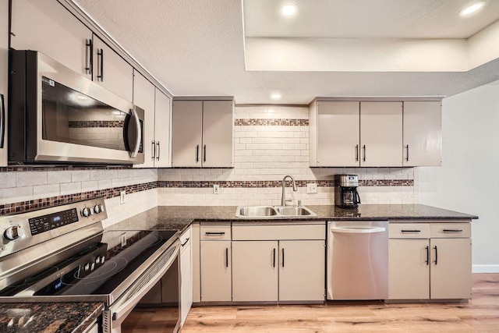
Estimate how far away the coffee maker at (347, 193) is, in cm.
283.8
